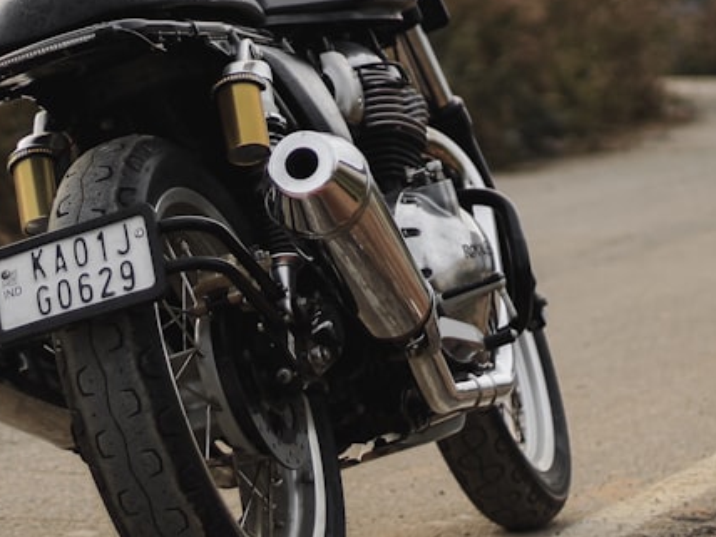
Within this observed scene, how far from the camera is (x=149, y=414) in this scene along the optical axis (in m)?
3.40

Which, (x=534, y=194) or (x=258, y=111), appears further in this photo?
(x=534, y=194)

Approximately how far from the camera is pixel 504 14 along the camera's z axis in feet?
52.7

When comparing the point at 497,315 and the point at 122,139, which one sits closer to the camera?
the point at 122,139

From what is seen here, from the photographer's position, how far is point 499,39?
16170mm

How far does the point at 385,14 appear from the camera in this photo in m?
4.67

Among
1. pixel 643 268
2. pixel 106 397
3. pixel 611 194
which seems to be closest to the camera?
pixel 106 397

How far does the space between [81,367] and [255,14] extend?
100 centimetres

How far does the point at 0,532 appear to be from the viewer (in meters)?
4.96

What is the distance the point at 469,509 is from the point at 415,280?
1.38 metres

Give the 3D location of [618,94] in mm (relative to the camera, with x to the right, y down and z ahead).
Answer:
(2222, -1495, 18405)

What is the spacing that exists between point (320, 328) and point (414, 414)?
0.39 m

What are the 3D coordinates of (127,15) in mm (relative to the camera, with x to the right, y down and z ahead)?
(-406, -447, 3730)

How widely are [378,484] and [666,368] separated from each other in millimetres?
1836

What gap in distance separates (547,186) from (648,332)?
5739 mm

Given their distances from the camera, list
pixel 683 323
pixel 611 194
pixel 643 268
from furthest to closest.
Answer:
1. pixel 611 194
2. pixel 643 268
3. pixel 683 323

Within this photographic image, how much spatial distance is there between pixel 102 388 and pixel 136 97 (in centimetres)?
73

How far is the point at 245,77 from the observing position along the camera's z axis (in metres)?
3.85

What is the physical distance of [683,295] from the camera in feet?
29.1

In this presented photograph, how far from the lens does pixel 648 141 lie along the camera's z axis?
17038mm

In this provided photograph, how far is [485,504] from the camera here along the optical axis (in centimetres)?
484

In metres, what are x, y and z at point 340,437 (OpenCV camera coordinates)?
(-0.04, 0.34, 4.26)

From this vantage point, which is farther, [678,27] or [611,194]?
[678,27]
